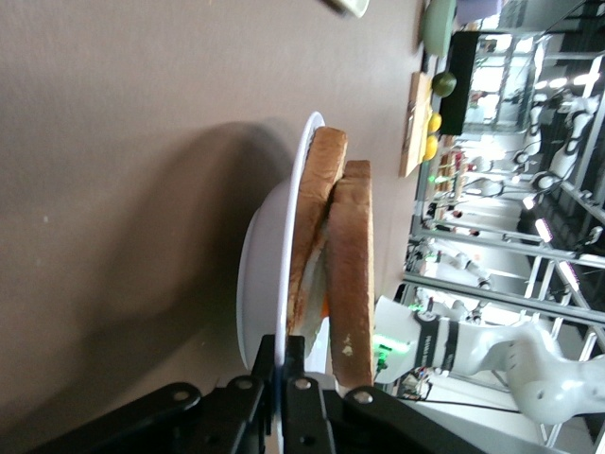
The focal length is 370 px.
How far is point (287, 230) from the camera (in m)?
0.14
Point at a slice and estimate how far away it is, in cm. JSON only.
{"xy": [350, 221], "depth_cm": 15.5}
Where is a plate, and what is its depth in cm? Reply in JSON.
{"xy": [263, 276], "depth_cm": 16.1}
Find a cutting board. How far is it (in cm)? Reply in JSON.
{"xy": [419, 106], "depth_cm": 88.3}
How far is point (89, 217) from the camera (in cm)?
12.9
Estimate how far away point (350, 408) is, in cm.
10.7
